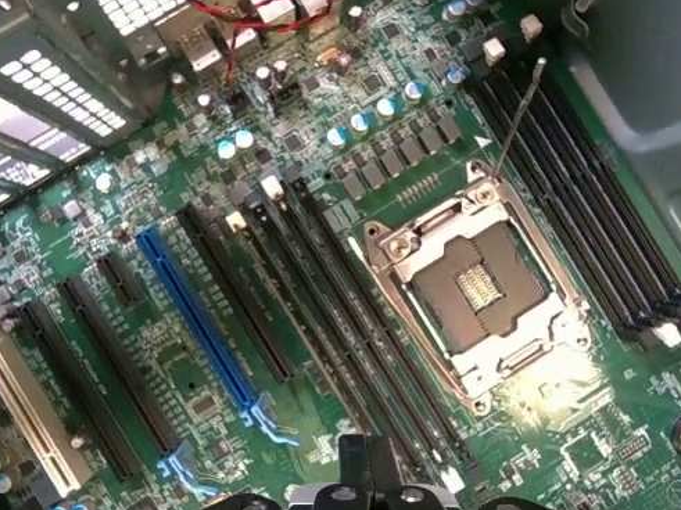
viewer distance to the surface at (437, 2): 25.6 cm
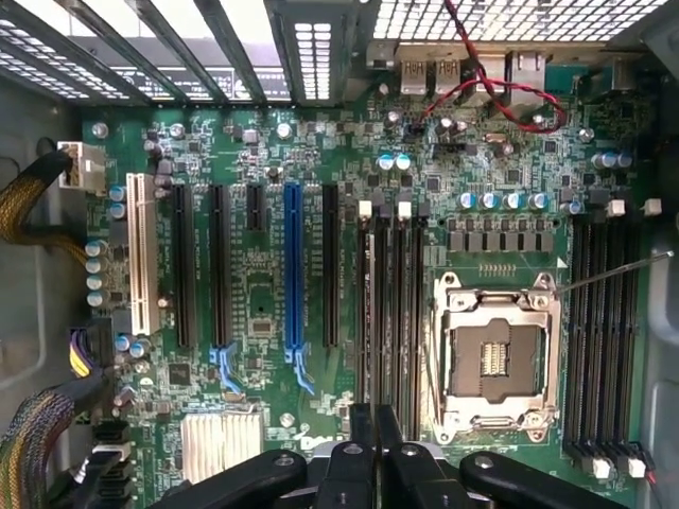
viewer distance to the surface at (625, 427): 24.5 cm
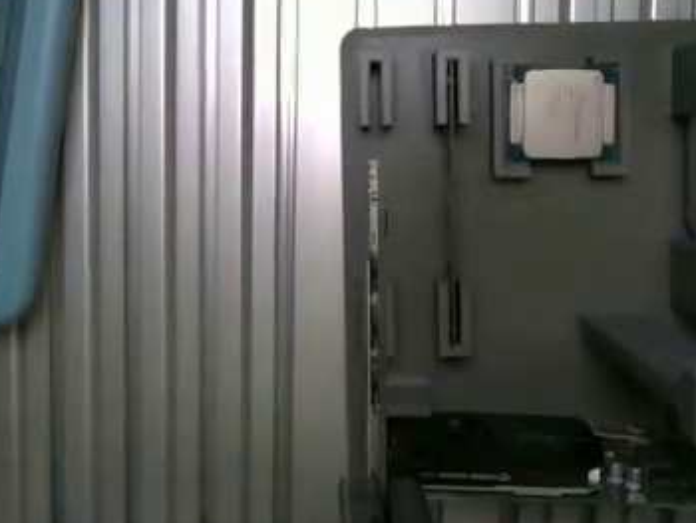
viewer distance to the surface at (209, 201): 40.3 cm
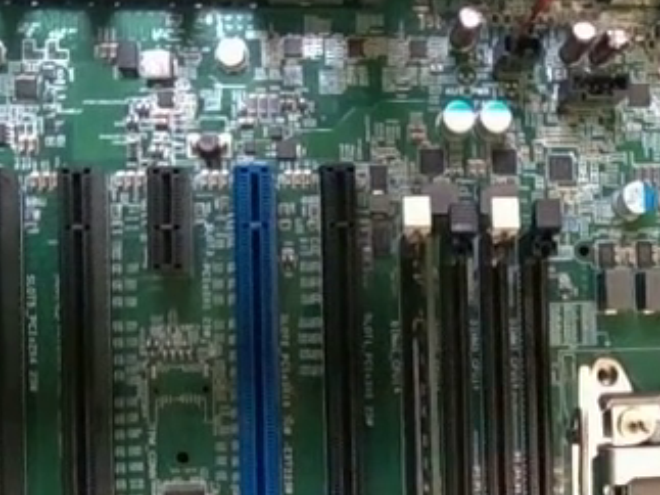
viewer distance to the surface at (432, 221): 20.1 cm
